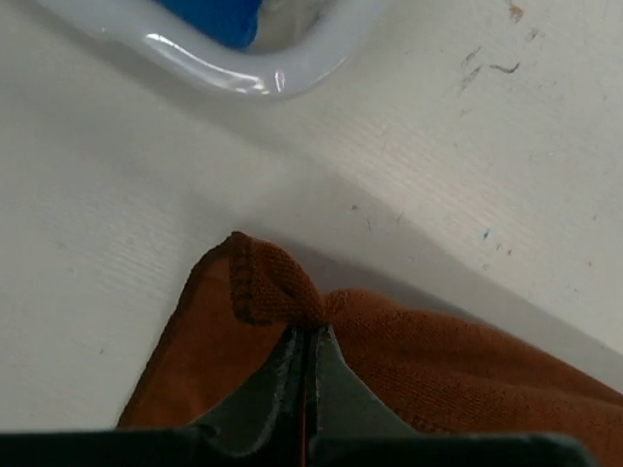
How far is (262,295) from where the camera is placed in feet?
0.48

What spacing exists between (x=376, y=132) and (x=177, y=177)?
10.6 cm

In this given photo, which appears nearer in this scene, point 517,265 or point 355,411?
point 355,411

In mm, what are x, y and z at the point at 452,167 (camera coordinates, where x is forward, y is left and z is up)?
(257, -77, 36)

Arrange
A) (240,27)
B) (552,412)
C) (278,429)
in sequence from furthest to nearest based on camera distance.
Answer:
(552,412) → (240,27) → (278,429)

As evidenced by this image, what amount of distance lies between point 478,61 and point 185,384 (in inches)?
9.26

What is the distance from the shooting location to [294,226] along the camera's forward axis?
0.843ft

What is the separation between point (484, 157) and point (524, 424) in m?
0.14

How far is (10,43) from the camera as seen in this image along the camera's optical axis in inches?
9.20

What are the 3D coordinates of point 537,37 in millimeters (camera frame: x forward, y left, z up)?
(248, -120, 104)

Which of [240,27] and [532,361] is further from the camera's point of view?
[532,361]

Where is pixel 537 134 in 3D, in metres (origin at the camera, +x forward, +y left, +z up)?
(0.257, -0.125, 0.055)

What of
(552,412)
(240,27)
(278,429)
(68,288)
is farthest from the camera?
(68,288)

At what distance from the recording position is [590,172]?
26.3 cm

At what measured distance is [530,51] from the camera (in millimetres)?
249

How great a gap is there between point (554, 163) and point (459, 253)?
0.07 metres

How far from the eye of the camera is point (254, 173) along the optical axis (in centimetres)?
25.1

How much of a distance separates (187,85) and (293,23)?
61 mm

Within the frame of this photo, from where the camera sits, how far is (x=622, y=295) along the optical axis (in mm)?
277

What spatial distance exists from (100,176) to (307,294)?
15.2 cm

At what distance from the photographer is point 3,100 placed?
0.24 m

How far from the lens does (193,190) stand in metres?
0.25
